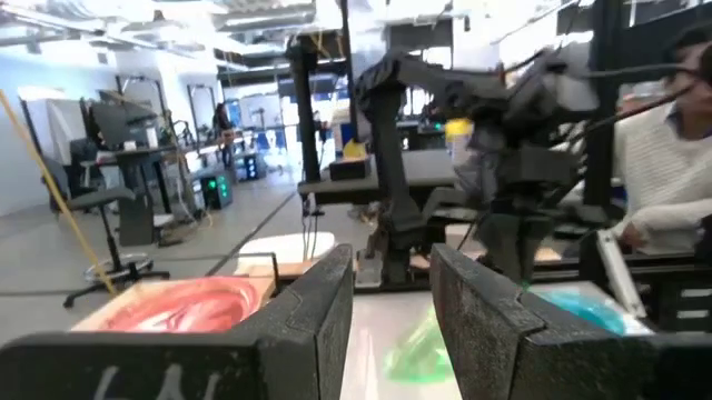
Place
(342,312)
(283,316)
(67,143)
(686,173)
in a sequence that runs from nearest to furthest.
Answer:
1. (283,316)
2. (342,312)
3. (686,173)
4. (67,143)

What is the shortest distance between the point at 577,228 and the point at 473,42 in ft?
18.453

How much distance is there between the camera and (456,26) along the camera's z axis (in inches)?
205.02

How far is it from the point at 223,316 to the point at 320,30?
5.313 metres

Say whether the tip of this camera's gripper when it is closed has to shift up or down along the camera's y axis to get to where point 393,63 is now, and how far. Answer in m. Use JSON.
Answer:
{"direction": "up", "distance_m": 0.239}

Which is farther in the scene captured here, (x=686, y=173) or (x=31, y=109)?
(x=31, y=109)

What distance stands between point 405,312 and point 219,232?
3546mm

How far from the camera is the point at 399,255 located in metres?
0.703

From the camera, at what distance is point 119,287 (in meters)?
2.616

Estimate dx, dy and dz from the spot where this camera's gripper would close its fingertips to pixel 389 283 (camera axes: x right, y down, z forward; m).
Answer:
(0.050, 0.138, 0.593)

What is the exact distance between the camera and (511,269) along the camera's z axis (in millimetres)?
360

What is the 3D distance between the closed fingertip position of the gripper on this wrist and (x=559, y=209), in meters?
0.331

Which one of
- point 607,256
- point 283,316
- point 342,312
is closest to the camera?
point 283,316

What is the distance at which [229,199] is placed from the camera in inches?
190.61

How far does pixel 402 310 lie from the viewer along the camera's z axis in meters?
0.628

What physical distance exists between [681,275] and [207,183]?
471.9cm

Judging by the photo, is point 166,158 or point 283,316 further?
point 166,158

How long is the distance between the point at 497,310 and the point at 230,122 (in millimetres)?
5580

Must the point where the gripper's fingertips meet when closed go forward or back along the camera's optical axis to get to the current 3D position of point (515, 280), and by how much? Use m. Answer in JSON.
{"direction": "forward", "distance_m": 0.250}

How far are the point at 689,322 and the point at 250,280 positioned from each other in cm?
78.0

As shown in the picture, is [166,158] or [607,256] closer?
[607,256]

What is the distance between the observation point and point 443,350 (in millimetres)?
518

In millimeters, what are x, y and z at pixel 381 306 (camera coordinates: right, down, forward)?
(40, 186, 651)

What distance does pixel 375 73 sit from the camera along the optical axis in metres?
0.608

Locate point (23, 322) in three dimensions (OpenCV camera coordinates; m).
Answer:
(-2.169, 0.775, 2.307)

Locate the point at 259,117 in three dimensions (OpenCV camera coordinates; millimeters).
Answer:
(-1462, -1267, 5289)

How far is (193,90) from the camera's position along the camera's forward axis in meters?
5.092
